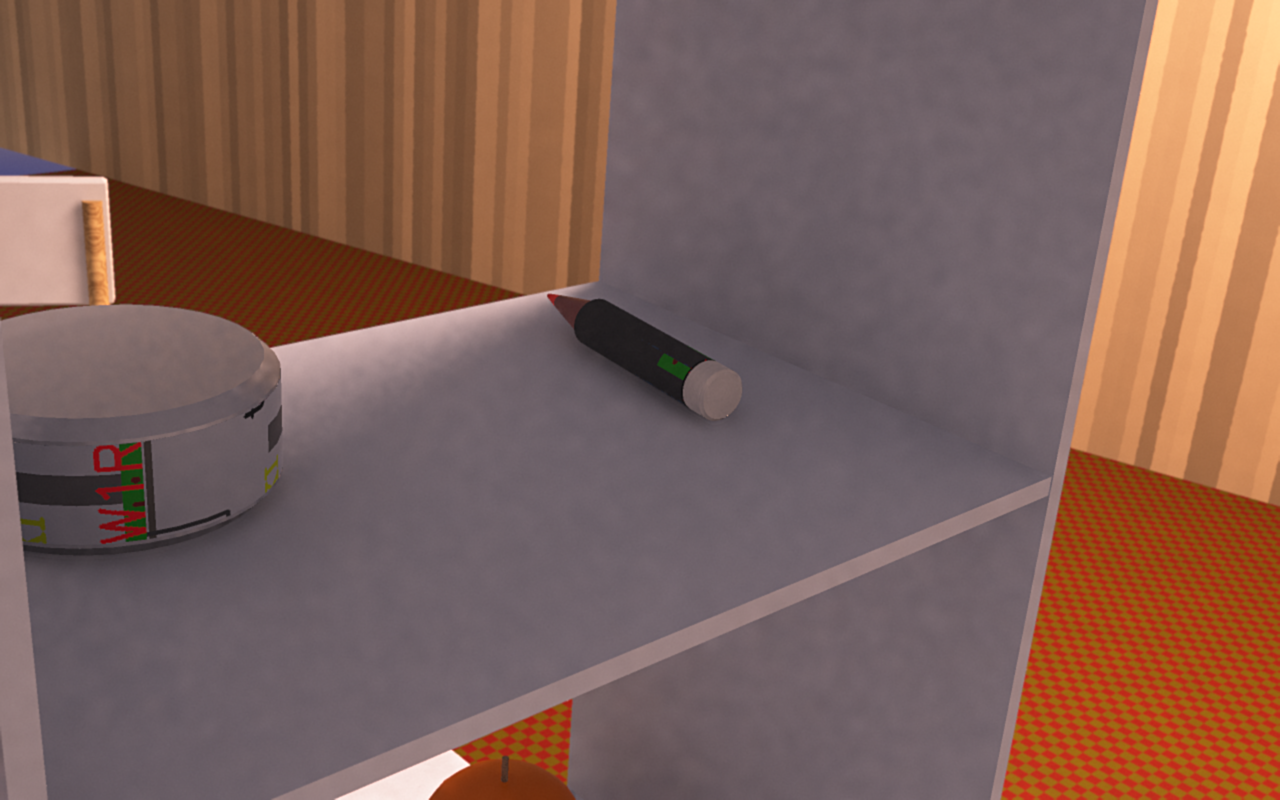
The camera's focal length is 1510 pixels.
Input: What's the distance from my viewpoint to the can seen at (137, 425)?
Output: 13.5 inches.
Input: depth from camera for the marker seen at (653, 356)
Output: 18.2 inches.
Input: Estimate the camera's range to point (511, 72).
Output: 166.2 inches.
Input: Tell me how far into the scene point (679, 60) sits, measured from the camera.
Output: 20.1 inches.
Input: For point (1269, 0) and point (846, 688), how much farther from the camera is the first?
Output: 103.4 inches.
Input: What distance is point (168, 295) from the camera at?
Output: 165.7 inches.
